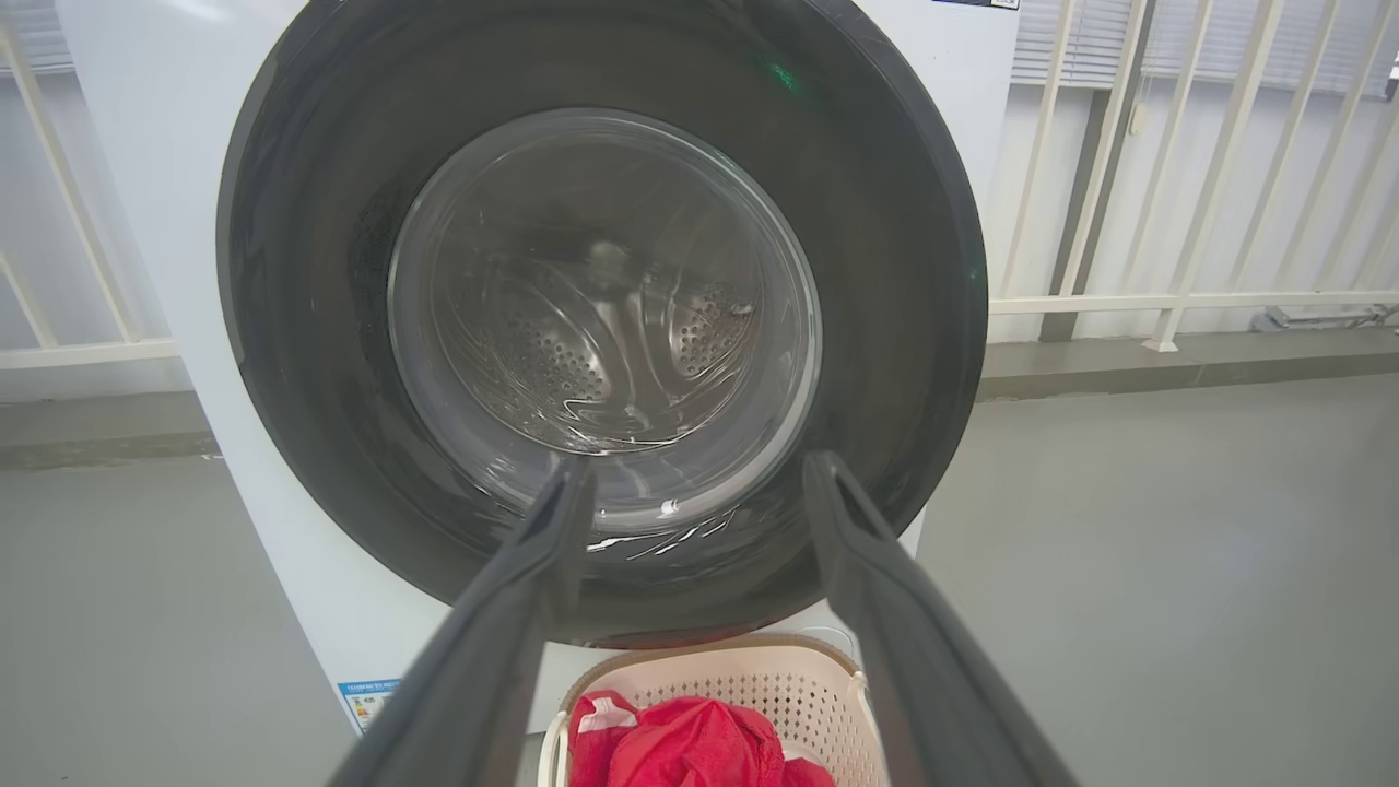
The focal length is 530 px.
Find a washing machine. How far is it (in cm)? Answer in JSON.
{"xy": [541, 231], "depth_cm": 37.9}
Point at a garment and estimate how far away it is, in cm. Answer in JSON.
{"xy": [696, 741], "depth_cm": 42.7}
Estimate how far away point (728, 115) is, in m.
0.303
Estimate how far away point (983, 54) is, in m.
0.361
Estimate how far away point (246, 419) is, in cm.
37.6
